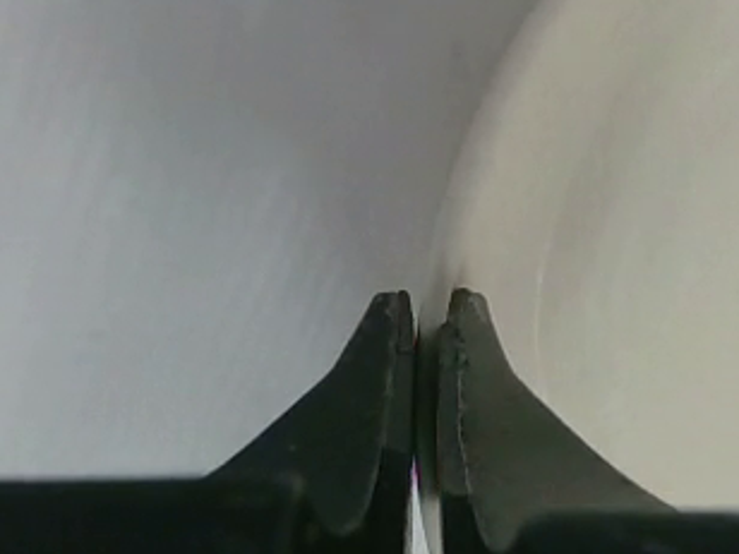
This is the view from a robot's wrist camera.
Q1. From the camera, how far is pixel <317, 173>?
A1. 17.5 cm.

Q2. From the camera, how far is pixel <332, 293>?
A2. 18.6 cm.

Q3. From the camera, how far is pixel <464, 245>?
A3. 15.1 cm.

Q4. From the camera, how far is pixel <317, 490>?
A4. 7.8 cm.

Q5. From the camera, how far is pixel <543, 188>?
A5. 15.6 cm.

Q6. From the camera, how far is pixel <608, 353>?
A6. 17.3 cm.

